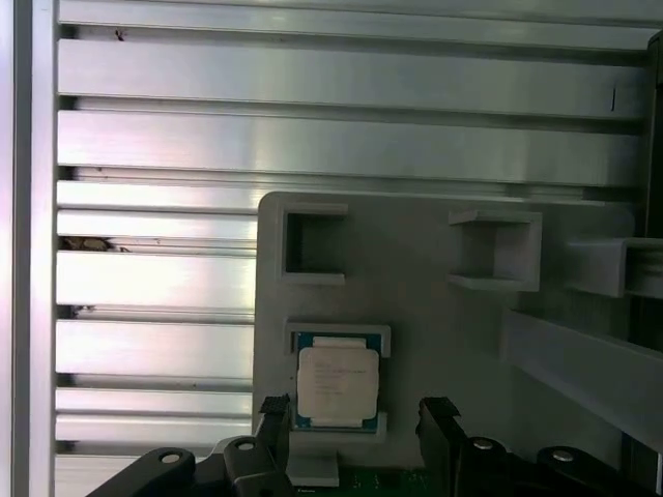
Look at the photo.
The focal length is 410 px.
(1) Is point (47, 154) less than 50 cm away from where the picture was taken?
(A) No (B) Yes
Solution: B
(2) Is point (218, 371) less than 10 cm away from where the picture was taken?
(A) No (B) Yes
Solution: A
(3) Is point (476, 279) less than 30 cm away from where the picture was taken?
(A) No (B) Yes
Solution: B
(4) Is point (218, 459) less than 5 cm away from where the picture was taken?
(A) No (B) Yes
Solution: A
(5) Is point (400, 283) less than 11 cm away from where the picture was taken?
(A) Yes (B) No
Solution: B
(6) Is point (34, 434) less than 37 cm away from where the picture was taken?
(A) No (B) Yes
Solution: B
